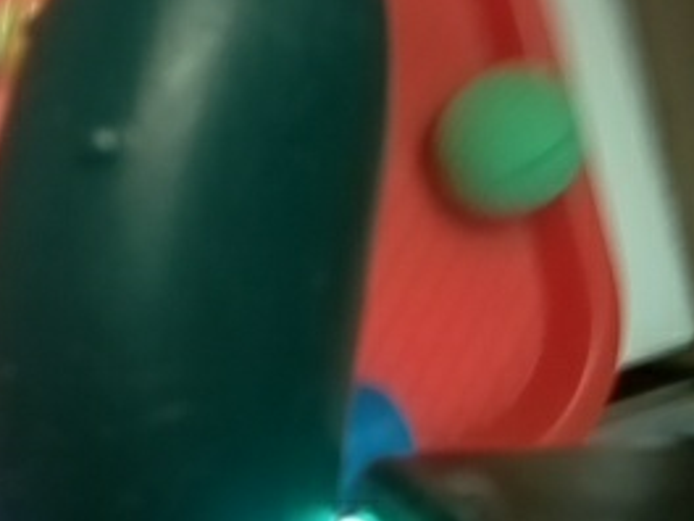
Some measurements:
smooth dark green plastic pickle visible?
Yes.
